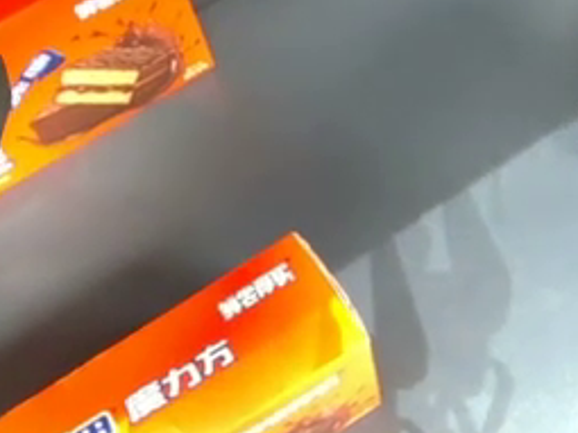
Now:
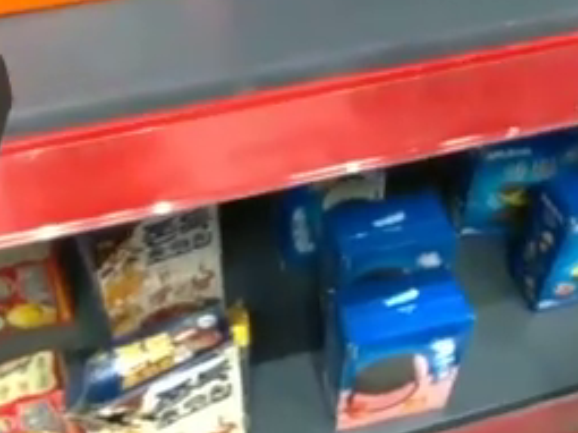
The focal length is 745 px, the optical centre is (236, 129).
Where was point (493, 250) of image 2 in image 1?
out of view
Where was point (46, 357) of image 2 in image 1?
out of view
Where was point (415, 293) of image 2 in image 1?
hidden
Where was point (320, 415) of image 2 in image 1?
out of view
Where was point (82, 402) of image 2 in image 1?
out of view
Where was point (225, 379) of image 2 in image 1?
out of view
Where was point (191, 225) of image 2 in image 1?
hidden
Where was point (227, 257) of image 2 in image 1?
hidden
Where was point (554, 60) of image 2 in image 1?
out of view
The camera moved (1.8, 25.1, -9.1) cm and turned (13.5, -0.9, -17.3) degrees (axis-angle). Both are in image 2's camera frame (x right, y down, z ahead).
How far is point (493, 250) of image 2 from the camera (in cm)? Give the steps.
In image 1: out of view, so can't triangulate
Depth: about 72.5 cm
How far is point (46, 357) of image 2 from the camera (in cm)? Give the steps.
In image 1: out of view, so can't triangulate
Depth: about 55.1 cm
